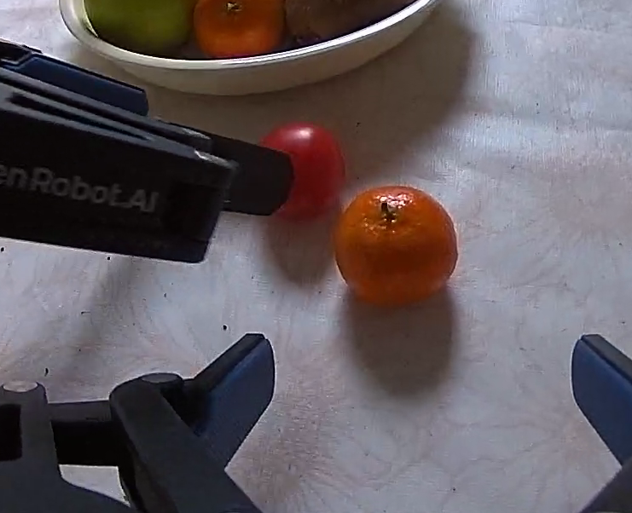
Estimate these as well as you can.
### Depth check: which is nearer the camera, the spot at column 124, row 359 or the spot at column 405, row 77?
the spot at column 124, row 359

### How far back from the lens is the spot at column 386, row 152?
23.7 cm

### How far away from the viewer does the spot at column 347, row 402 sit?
18.6 cm

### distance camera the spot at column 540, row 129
23.6 cm

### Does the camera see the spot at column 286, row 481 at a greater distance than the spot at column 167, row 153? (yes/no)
yes

